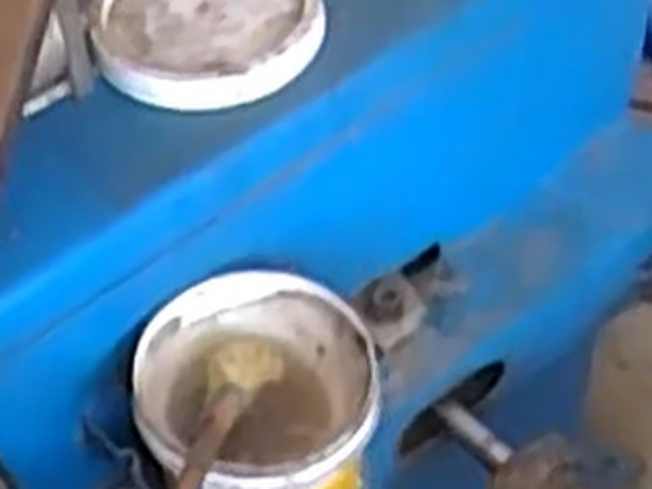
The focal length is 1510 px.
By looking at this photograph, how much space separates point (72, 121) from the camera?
0.78 m

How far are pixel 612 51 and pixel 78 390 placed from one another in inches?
15.97

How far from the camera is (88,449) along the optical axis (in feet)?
2.62

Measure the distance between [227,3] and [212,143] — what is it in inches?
3.73

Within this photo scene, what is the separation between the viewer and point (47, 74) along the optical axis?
696 mm

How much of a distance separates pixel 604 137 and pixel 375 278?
0.20 meters

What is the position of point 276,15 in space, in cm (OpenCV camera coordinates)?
(-2.7, -12.1, 81.6)

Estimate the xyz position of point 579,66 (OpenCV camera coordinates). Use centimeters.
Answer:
(15.3, -10.7, 94.7)

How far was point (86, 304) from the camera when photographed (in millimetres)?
744

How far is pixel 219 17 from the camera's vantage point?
0.82 metres

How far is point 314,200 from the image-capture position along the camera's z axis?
82.8 cm

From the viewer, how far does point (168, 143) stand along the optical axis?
0.77 meters

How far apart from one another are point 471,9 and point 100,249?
0.26m

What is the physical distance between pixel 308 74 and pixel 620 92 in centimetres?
27.8

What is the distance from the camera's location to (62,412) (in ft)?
2.54

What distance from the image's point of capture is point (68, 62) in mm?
697

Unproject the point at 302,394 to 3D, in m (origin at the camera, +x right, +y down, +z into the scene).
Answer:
(-0.012, 0.079, 0.795)
